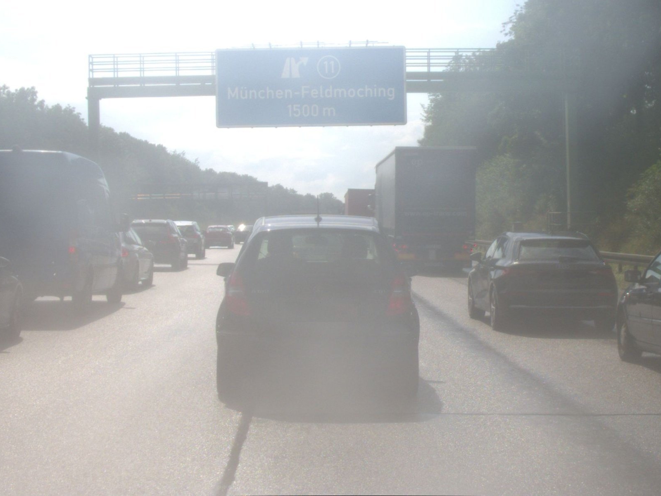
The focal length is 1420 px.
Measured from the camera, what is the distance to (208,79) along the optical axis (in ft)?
196

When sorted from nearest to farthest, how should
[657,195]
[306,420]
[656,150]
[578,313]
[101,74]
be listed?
[306,420], [578,313], [657,195], [101,74], [656,150]

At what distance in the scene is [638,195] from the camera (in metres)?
56.5

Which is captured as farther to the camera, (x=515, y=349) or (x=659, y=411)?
(x=515, y=349)

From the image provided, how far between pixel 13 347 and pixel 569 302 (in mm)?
7450

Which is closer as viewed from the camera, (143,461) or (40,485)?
(40,485)

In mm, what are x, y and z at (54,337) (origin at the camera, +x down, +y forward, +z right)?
(1171, 18624, -3625)

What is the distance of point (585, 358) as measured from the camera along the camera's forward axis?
16201 millimetres

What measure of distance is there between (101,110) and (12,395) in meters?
48.5

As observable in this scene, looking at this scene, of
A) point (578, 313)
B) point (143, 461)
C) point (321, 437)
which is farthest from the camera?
point (578, 313)

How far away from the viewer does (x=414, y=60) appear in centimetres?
5939

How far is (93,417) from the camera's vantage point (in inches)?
443

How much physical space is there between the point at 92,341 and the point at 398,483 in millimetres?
10197

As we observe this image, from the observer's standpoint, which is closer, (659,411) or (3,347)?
(659,411)

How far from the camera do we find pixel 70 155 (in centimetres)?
2221

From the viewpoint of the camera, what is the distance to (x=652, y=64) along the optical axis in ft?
221

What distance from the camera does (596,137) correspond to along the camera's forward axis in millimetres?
68450

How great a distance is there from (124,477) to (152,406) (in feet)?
10.4

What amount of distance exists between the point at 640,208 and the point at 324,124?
13836 millimetres

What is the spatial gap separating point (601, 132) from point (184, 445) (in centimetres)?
6167

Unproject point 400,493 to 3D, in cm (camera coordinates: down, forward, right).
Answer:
(138, 801, 39)

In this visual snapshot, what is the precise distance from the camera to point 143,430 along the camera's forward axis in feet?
33.9

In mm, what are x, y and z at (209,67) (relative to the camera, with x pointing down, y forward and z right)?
(-7510, 59434, -5093)
